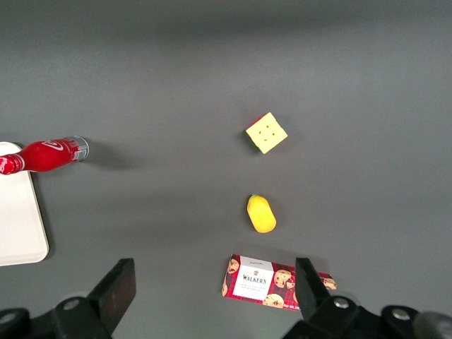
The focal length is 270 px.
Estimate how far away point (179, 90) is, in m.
0.542
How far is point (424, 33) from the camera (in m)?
0.536
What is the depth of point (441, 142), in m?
0.578
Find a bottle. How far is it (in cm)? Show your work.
Position in the image: (43, 155)
Edge pixels: (41, 141), (46, 170)
Apparent size = √((46 − 41)² + (170 − 141)²) = 29 px
Actual size ≈ 5.0 cm
Depth = focal length × actual size ÷ apparent size = 270 × 5.0 ÷ 29 = 46.6 cm
